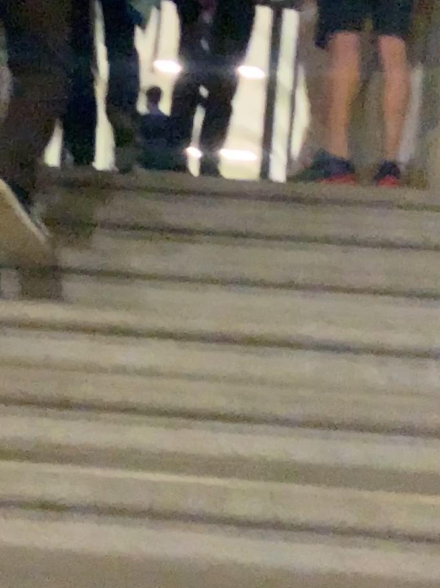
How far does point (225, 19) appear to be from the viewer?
430 cm

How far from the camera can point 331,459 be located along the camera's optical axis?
2.24 m

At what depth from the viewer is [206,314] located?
2782 mm

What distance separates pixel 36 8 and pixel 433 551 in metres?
1.53

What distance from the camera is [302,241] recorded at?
3.26 metres

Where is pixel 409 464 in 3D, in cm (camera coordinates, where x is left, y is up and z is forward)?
(-42, -37, 225)

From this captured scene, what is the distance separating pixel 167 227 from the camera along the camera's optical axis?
11.0 feet

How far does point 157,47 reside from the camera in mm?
3859

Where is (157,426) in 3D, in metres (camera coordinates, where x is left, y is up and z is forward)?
(0.14, -0.29, 2.28)

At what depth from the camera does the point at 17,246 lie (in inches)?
94.4

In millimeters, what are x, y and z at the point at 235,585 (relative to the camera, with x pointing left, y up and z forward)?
(-28, -535, 1869)

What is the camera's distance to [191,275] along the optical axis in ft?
9.90

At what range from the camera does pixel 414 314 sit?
284 cm
